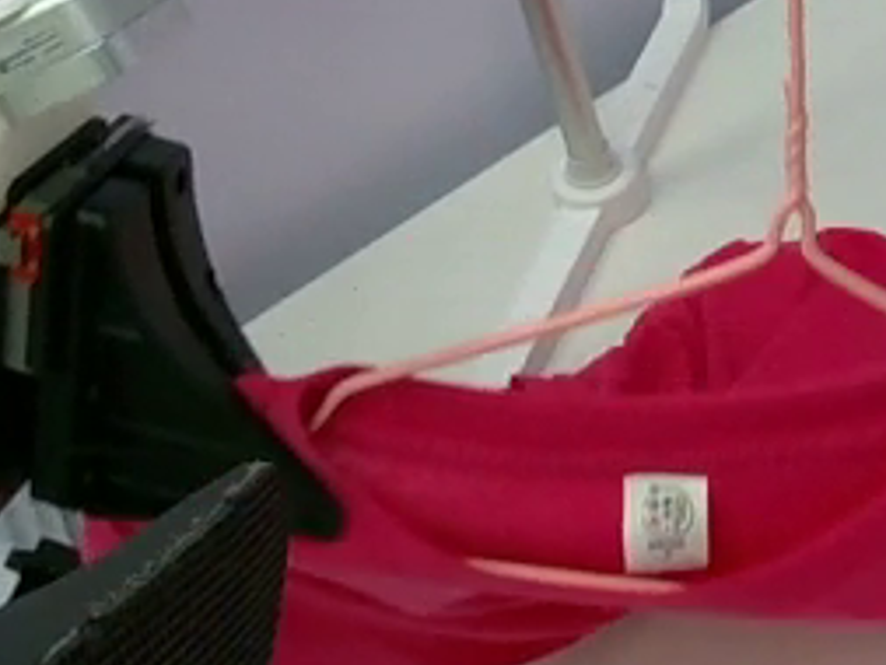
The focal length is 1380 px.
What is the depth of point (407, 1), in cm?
87.0
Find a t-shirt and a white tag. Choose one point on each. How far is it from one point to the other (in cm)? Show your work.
T-shirt: at (772, 393), depth ≈ 38.8 cm
White tag: at (670, 505), depth ≈ 39.3 cm
Offset in the image plane ≈ 4.3 cm
Depth offset = 39.3 - 38.8 = 0.5 cm
Distance = √(offset in the image plane² + depth offset²) = √(4.3² + 0.5²) = 4.3 cm
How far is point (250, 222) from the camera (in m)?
0.89
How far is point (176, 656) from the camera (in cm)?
11.1
